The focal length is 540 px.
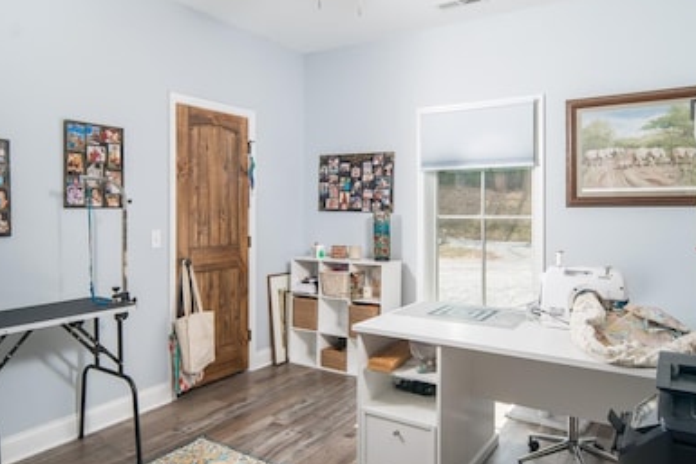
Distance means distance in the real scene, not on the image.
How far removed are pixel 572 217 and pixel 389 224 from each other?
1409 millimetres

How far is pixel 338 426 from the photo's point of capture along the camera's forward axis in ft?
10.9

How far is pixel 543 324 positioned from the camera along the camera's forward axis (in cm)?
265

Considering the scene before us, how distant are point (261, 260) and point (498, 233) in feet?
6.46

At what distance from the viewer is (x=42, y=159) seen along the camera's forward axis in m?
3.10

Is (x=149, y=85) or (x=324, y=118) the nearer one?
(x=149, y=85)

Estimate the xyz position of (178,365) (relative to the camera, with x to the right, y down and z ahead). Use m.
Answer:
(-1.22, 0.97, 3.78)

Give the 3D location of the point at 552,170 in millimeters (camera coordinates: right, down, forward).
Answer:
(1436, -418, 3891)

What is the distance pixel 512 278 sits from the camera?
4.09m

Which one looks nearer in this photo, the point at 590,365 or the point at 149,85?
the point at 590,365

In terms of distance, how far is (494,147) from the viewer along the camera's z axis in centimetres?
411

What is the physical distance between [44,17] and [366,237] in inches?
108

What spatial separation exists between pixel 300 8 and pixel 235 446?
3032mm

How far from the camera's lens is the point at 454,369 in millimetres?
2454

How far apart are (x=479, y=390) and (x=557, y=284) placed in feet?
2.45

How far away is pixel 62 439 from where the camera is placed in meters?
3.07

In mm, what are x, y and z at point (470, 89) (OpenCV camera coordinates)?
(930, -1066, 4242)

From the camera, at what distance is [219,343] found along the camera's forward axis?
4.26 m

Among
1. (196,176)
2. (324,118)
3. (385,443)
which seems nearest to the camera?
(385,443)

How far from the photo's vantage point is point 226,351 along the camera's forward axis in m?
4.32

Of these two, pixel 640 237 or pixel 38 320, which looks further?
pixel 640 237

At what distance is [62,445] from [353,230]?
2750mm

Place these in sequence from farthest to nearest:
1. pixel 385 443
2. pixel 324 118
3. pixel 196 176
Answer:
pixel 324 118 > pixel 196 176 > pixel 385 443
